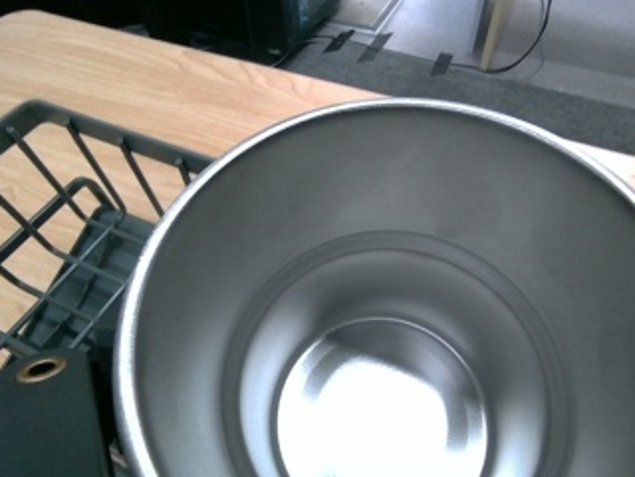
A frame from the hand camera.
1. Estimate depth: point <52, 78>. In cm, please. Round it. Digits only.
38
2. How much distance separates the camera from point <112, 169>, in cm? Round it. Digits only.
30
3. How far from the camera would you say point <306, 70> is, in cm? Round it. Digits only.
158
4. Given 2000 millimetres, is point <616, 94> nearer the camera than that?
yep
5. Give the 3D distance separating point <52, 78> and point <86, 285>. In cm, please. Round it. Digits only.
26
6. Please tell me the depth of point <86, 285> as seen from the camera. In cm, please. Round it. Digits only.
21
